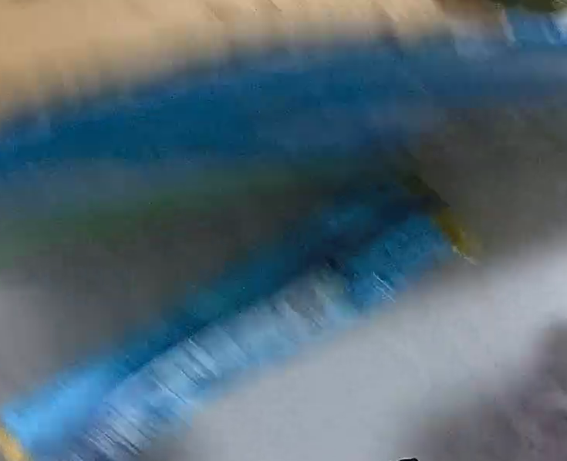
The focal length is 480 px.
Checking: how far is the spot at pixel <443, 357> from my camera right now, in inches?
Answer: 6.1 inches
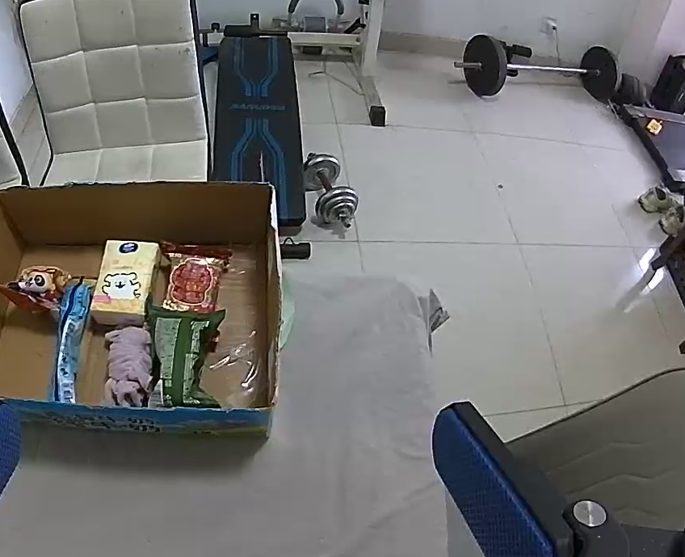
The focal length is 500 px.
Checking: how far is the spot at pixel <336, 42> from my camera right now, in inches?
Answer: 79.2 inches
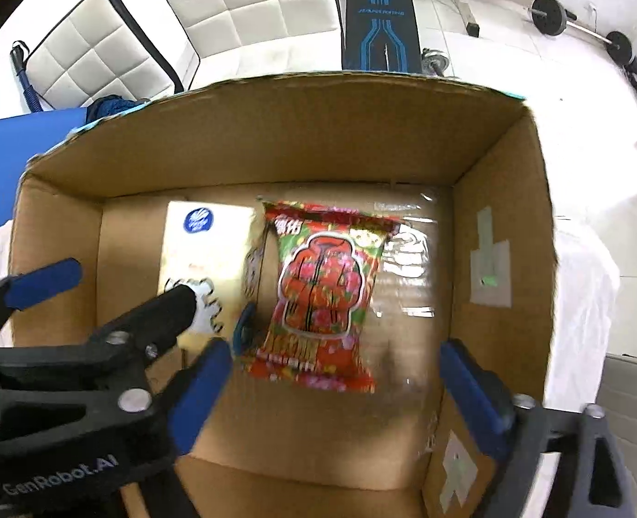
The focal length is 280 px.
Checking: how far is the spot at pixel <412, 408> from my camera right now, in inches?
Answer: 6.6 inches
